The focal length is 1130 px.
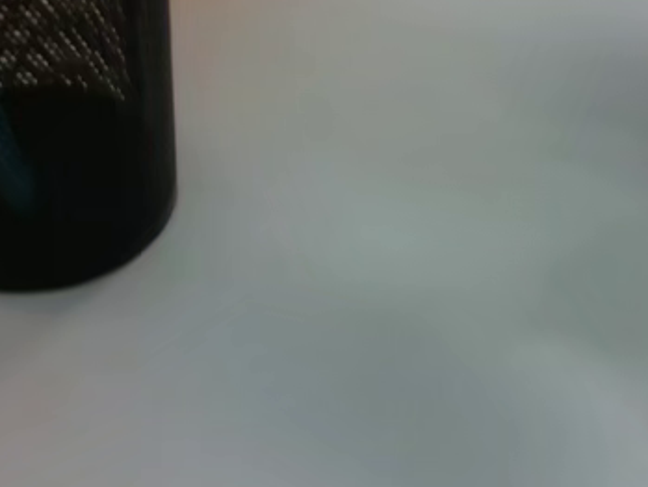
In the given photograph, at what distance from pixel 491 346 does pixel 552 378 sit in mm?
19

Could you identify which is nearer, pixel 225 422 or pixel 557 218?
pixel 225 422

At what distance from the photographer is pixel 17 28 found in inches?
9.94

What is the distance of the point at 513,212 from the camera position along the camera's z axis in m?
0.345

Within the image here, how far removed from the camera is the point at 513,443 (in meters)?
0.286

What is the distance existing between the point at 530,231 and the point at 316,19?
0.121 meters

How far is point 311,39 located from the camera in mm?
398

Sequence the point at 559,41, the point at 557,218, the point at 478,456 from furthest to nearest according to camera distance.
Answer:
the point at 559,41 > the point at 557,218 > the point at 478,456

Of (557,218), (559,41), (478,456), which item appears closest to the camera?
(478,456)

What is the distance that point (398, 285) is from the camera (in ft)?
1.054

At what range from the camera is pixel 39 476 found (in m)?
0.272

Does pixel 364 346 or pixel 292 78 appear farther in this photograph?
pixel 292 78

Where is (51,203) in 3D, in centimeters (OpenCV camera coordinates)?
(-7.0, -1.0, 29.3)

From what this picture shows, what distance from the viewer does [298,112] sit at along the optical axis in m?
0.371

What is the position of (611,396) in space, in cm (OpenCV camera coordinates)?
(7.7, 4.1, 29.8)

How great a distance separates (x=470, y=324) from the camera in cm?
31.2

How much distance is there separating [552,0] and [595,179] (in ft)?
0.321

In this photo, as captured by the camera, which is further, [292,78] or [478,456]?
[292,78]

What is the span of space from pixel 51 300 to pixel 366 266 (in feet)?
0.288

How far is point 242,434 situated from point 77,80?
0.311ft

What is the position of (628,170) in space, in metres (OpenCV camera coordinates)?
(0.098, -0.024, 0.362)

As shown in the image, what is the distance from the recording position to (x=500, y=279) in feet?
1.066
